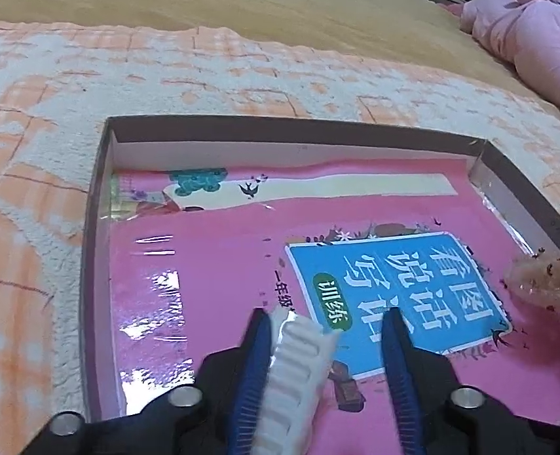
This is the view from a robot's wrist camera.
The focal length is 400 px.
<question>Looking at this photo, what's the depth of point column 437, row 267?</question>
<answer>0.231 meters.</answer>
<question>How far into the scene is the shallow brown box near column 300, row 129, counting from the camera?</question>
<answer>Around 0.262 meters.</answer>
<question>Need to know the nearer one: point column 124, row 231 or point column 373, row 14.</question>
<answer>Point column 124, row 231, it seems.</answer>
<question>Depth estimate for the bow near column 549, row 278, please.</question>
<answer>0.190 meters, roughly.</answer>
